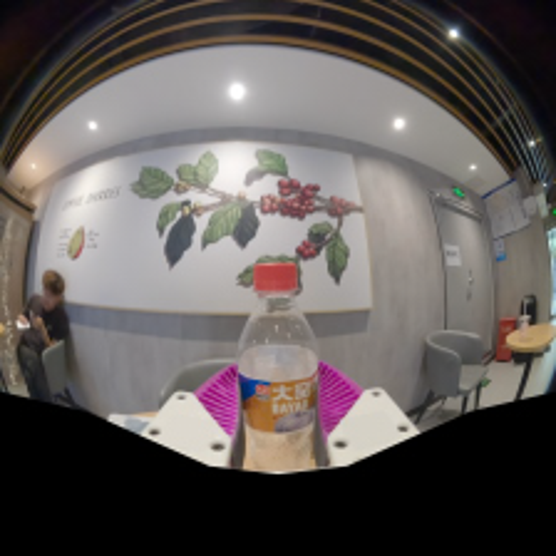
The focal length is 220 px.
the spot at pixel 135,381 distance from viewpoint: 1097 mm
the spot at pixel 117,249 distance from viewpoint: 1146 mm
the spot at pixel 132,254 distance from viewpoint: 1161 mm
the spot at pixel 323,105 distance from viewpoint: 1225 mm
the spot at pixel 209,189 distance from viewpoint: 1289 mm
